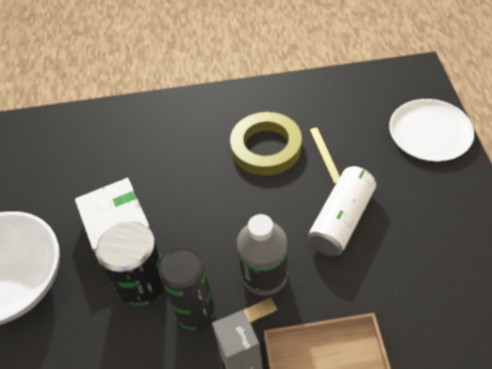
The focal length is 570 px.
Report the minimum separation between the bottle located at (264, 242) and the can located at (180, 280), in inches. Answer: 2.0
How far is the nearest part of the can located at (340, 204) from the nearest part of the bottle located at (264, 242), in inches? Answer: 1.7
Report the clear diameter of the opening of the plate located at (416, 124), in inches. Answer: 5.1
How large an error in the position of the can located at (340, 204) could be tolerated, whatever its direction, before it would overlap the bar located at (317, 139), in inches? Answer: 0.4
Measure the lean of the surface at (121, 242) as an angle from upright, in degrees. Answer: 90
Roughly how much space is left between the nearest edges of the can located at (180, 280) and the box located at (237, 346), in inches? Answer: 1.8
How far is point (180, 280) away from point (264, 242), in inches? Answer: 4.6
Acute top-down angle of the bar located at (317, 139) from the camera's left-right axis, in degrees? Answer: 75
